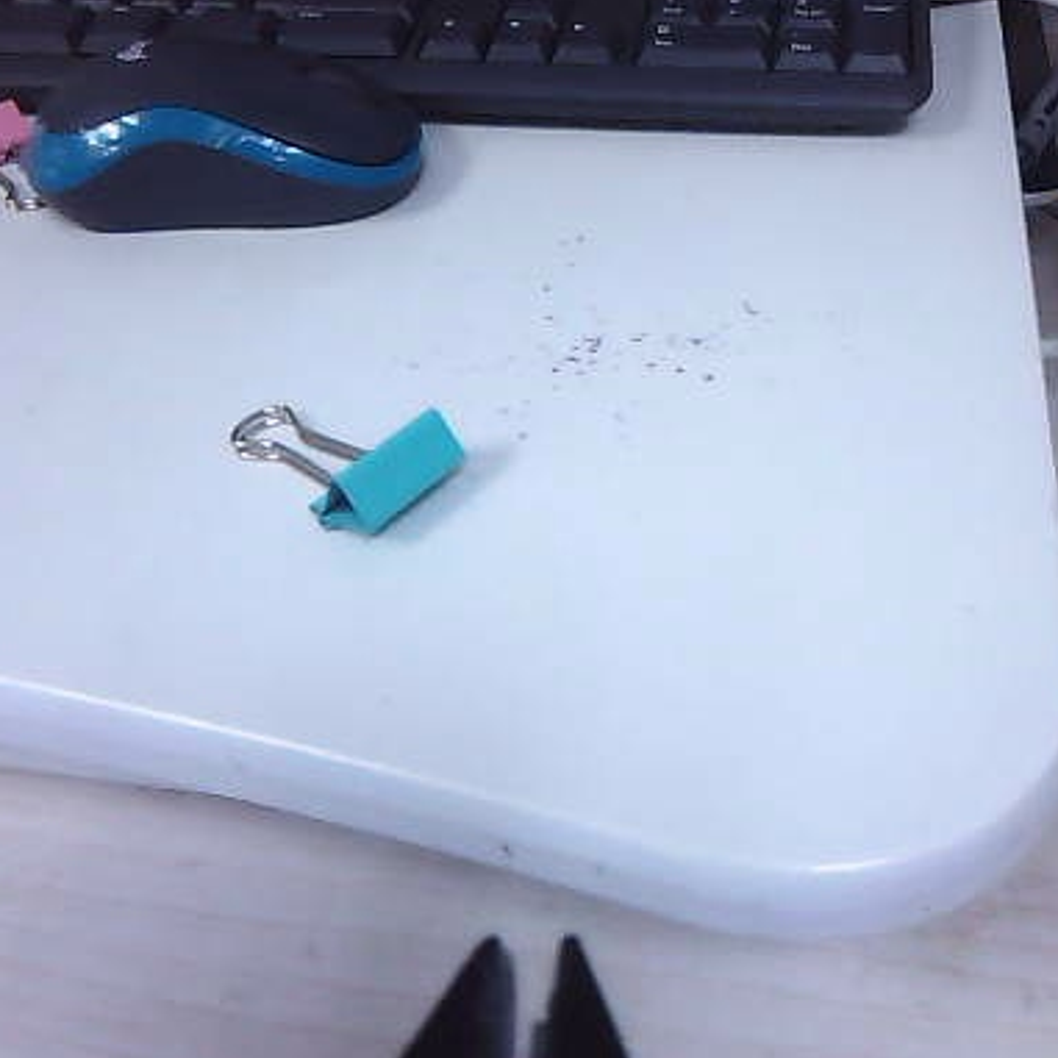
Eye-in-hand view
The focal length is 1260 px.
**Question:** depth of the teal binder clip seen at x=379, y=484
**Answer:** Roughly 228 mm.

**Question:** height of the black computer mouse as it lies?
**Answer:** Its top is 36 mm up.

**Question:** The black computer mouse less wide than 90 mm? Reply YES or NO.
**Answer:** YES.

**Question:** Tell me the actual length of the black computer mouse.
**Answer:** It measures roughly 92 mm.

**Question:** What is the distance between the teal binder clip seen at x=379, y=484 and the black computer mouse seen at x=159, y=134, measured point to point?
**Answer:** The distance is about 132 mm.

